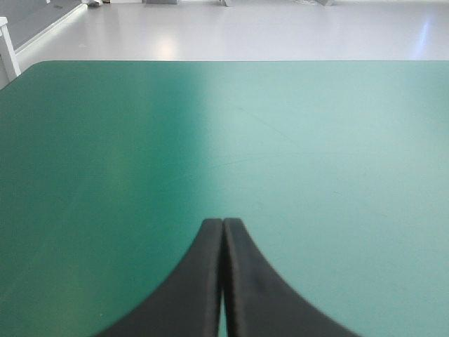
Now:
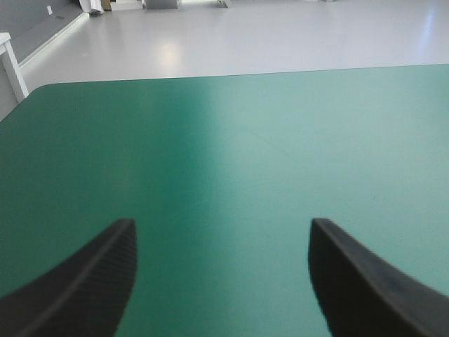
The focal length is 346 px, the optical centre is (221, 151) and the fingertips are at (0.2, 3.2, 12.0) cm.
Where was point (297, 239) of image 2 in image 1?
[287, 207]
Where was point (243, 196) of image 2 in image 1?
[235, 168]
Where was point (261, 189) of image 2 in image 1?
[253, 162]
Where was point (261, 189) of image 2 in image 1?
[253, 163]
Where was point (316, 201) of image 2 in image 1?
[307, 175]
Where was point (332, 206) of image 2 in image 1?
[323, 180]
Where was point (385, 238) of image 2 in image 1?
[374, 209]
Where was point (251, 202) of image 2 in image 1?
[243, 174]
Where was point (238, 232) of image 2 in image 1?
[228, 199]
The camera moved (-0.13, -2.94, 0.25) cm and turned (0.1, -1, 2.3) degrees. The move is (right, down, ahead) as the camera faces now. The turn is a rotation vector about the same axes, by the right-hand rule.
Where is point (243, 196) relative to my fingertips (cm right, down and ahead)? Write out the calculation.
In image 1: (235, 168)
Lens distortion: small
Corrected for the turn = (235, 168) rotated by (-0.1, 1, -2.3) degrees = (242, 168)
Parallax in y = 168 - 196 = -28 px
Pixels from centre = 168 - 151 = 17 px
Depth = (focal length · move down - pixels from centre · move ahead) / parallax = (346 · (-2.94) - 17 · 0.25) / (-28) = (-1017.24 - 4.25) / (-28) = -1021.49 / (-28) = 36.5 cm
Right of the camera = (x - centre x) · depth / focal length = (243 - 221) · 36.5 / 346 = 2.3 cm
Down from the camera = (y - centre y) · depth / focal length = (196 - 151) · 36.5 / 346 = 4.7 cm
Offset = (right, down, depth) - fingertips = (2.3, 4.7, 36.5) - (0.2, 3.2, 12.0) = (2.1, 1.5, 24.5) cm
If I closed now, would that point be between the fingertips? no
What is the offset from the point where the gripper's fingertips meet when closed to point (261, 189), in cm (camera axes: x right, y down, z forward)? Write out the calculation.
In image 1: (253, 163)
Lens distortion: small
Corrected for the turn = (253, 163) rotated by (-0.1, 1, -2.3) degrees = (260, 162)
Parallax in y = 162 - 189 = -27 px
Pixels from centre = 162 - 151 = 11 px
Depth = (focal length · move down - pixels from centre · move ahead) / parallax = (346 · (-2.94) - 11 · 0.25) / (-27) = (-1017.24 - 2.75) / (-27) = -1019.99 / (-27) = 37.8 cm
Right of the camera = (x - centre x) · depth / focal length = (261 - 221) · 37.8 / 346 = 4.4 cm
Down from the camera = (y - centre y) · depth / focal length = (189 - 151) · 37.8 / 346 = 4.2 cm
Offset = (right, down, depth) - fingertips = (4.4, 4.2, 37.8) - (0.2, 3.2, 12.0) = (4.2, 1.0, 25.8) cm
If I closed now, would that point be between the fingertips? no
